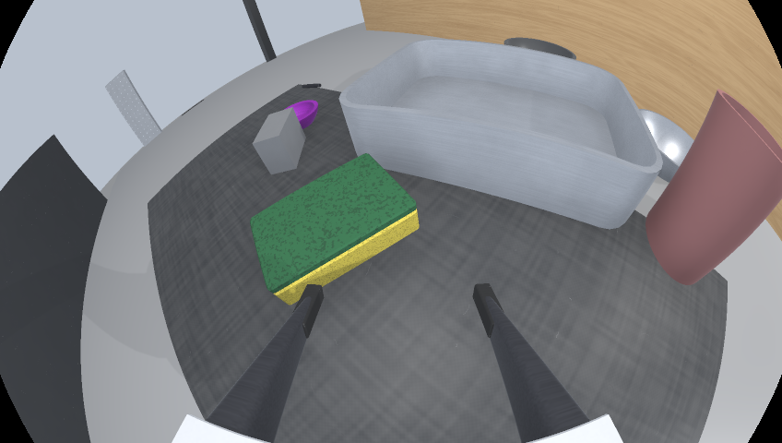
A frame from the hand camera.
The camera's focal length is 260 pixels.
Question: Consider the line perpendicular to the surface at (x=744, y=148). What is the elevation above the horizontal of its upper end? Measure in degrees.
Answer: Roughly 0°

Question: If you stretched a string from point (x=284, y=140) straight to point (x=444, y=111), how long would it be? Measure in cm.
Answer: Roughly 15.9 centimetres

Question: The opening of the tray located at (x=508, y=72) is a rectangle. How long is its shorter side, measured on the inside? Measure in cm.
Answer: Roughly 18.2 centimetres

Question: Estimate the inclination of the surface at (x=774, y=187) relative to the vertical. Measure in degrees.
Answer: Roughly 0°

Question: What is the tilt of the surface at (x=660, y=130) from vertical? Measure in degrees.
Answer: Roughly 31°

